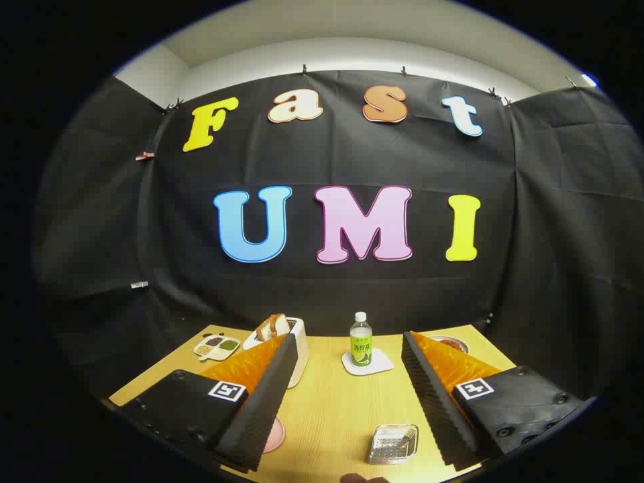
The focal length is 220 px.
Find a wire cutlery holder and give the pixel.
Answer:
(392, 443)

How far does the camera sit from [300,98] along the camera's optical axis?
2.780 ft

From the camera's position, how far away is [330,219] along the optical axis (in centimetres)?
82.9

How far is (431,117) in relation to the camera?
2.502 ft

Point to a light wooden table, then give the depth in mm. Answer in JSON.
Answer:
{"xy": [333, 409], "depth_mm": 373}

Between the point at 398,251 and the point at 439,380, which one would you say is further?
the point at 398,251

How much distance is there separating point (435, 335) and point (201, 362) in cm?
84.6

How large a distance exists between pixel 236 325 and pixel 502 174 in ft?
4.903

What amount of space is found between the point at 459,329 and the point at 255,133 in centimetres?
129.6

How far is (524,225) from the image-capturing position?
66.5 cm

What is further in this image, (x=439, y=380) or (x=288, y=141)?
(x=288, y=141)

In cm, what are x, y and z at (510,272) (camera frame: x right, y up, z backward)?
(85.3, -15.3, -72.7)

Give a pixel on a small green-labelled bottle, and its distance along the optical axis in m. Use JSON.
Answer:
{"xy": [361, 339], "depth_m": 0.525}

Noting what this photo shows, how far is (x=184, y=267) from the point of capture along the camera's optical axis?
0.919 meters

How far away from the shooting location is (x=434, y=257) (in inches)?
31.06

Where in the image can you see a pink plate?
(274,434)

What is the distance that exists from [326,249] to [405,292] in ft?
1.219

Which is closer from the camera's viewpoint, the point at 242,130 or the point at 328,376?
the point at 328,376

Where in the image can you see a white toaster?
[301,354]

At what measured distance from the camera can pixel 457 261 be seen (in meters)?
0.778

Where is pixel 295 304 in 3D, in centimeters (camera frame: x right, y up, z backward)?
(-11.4, -29.1, -86.3)

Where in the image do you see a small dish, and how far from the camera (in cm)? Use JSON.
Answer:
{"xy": [217, 347], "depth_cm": 67.9}

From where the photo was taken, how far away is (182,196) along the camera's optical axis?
906 millimetres
